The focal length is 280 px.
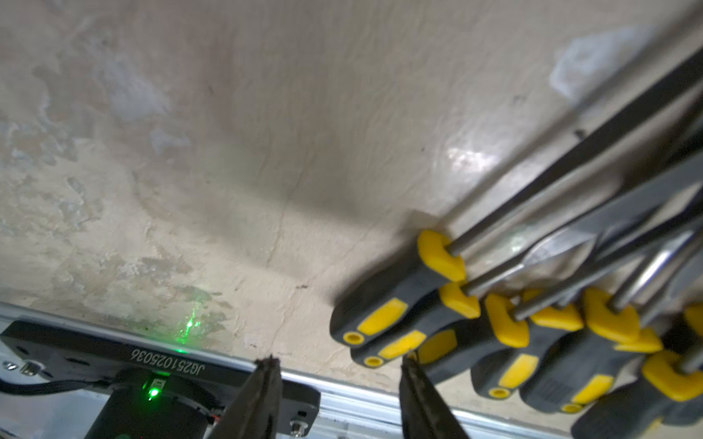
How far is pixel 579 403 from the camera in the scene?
123 millimetres

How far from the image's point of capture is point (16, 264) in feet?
0.43

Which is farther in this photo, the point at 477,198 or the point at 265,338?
the point at 265,338

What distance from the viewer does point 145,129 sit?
79mm

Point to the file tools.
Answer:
(550,317)

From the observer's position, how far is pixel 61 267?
0.425 ft

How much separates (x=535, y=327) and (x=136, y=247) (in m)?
0.15

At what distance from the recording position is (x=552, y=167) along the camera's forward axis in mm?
73

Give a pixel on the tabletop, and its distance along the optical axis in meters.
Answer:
[255, 145], 0.078 meters

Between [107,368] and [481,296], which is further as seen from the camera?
[107,368]

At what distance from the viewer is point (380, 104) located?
2.67 inches

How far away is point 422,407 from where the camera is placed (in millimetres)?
77

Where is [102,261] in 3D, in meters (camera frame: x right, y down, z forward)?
(-0.112, 0.018, 0.123)

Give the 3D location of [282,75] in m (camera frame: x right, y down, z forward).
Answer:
(-0.017, -0.032, 0.066)

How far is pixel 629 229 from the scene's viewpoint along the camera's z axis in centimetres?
8.0

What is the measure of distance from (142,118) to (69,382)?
0.644 ft

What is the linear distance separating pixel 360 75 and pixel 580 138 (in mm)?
54

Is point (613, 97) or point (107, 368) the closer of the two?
point (613, 97)
